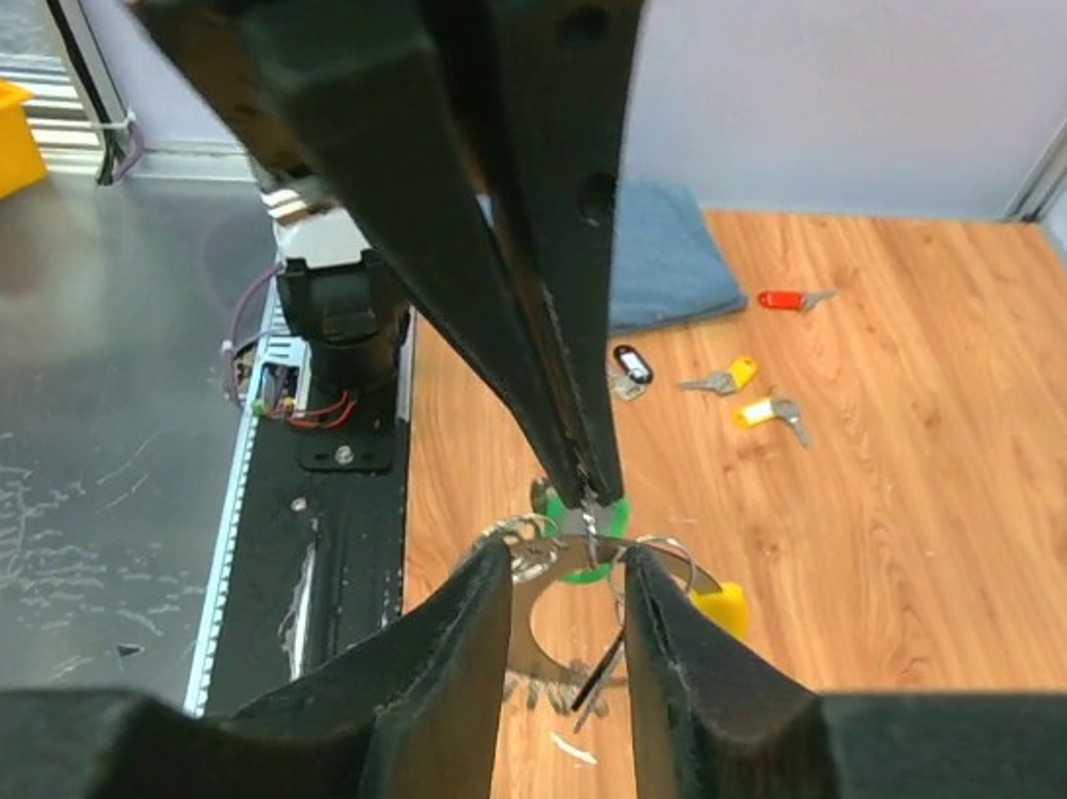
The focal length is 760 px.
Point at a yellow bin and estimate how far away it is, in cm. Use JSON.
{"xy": [10, 165], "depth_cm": 68.6}
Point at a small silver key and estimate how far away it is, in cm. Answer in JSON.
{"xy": [786, 410], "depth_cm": 67.6}
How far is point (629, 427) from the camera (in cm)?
64.5
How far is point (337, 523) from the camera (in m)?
0.56
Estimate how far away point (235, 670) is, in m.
0.49
